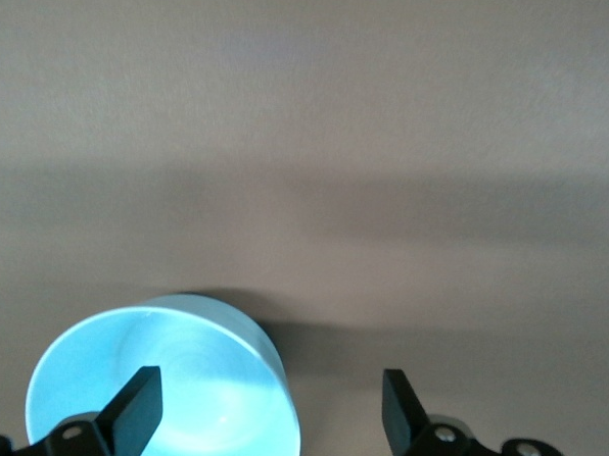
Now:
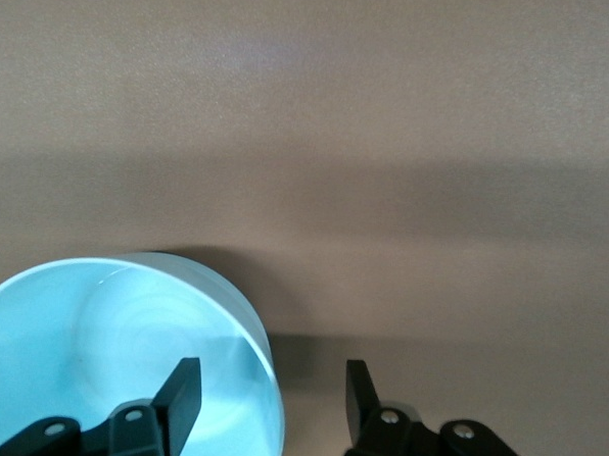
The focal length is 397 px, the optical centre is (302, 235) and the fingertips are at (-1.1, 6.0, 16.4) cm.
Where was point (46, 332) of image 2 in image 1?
[94, 368]
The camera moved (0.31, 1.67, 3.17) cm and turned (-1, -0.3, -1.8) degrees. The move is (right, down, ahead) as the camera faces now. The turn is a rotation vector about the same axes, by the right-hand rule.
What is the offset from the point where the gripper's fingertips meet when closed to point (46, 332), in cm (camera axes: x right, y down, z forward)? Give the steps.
Match in image 1: (94, 368)
Lens distortion: small
Corrected for the turn = (94, 368) rotated by (1, 0.3, 1.8) degrees = (94, 353)
Parallax in x = 94 - 46 = 48 px
Pixels from centre = 94 - 302 = -208 px
Depth = (focal length · move right - pixels from centre · move ahead) / parallax = (397 · 0.31 - (-208) · 3.17) / 48 = (123.07 - (-659.36)) / 48 = 782.43 / 48 = 16.3 cm
Right of the camera = (x - centre x) · depth / focal length = (46 - 302) · 16.3 / 397 = -10.5 cm
Down from the camera = (y - centre y) · depth / focal length = (332 - 235) · 16.3 / 397 = 4.0 cm
From the fingertips = (right, down, depth) - fingertips = (-10.5, 4.0, 16.3) - (-1.1, 6.0, 16.4) = (-9.4, -2.0, -0.1) cm
Between the fingers? no
